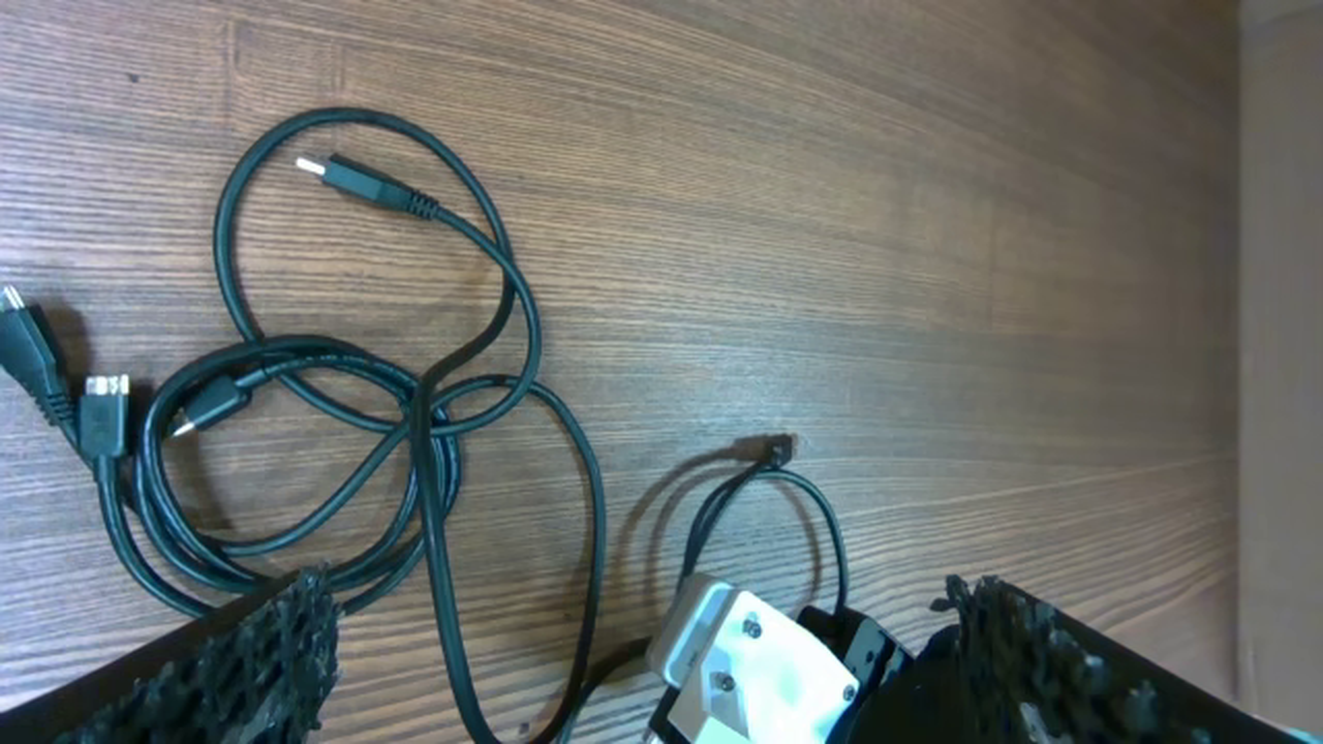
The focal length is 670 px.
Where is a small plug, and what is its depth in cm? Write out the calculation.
Position in the image: (104, 404)
Edges: (104, 377), (104, 457)
Span in pixels = 457 - 377 = 80 px
Real span: about 2.6 cm
Distance from the camera = focal length * real span / span in pixels = 670 * 2.6 / 80 = 21.8 cm
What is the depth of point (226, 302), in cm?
24.2
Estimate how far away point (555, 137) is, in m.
0.312
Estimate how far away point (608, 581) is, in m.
0.328
